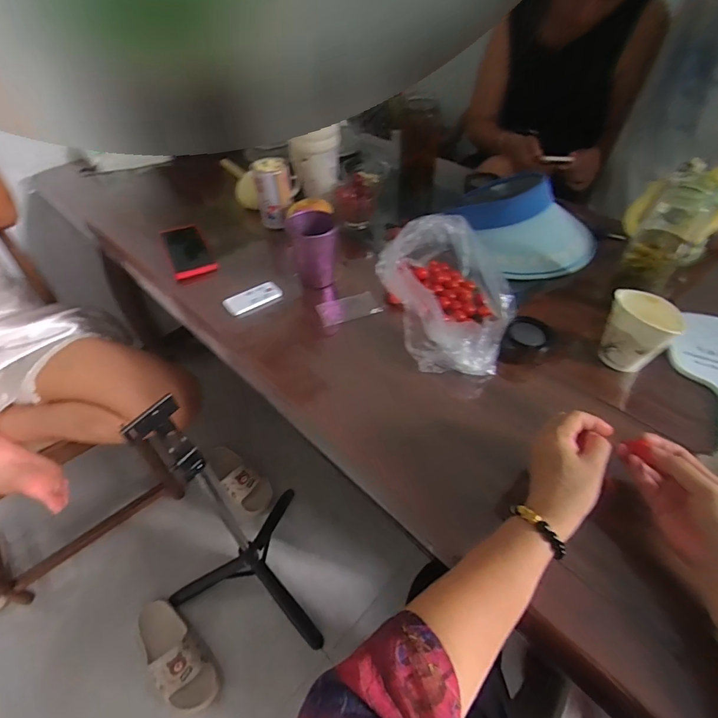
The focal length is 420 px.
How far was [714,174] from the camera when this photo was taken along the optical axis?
0.577m

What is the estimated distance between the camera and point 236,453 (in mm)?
1365

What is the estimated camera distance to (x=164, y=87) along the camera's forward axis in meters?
1.107

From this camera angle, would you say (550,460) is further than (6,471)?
No

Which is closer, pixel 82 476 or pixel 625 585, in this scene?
pixel 625 585

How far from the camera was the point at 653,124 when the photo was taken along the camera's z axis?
0.800 m

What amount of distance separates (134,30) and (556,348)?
1243 mm

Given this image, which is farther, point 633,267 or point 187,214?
point 187,214

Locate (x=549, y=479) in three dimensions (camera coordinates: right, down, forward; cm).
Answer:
(17.7, 11.2, 38.8)

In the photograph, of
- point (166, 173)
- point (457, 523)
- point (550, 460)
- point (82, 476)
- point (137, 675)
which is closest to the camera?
point (550, 460)

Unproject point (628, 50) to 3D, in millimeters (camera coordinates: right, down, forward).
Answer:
(589, -674, 915)

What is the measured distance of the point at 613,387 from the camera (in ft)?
1.852

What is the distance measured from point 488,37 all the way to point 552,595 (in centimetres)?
129.2

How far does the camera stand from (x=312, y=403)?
584 mm

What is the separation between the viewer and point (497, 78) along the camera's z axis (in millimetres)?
1183

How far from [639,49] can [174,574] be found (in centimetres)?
162.3

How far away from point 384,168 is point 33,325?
812 millimetres

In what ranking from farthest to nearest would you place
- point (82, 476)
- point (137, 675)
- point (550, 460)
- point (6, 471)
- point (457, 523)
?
1. point (82, 476)
2. point (137, 675)
3. point (6, 471)
4. point (457, 523)
5. point (550, 460)

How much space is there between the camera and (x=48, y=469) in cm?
80.8

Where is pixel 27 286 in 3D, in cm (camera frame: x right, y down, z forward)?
(-81.1, -17.8, 102.4)

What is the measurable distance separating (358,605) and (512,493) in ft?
2.439

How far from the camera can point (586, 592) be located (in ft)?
1.283

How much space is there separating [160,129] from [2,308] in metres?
0.666
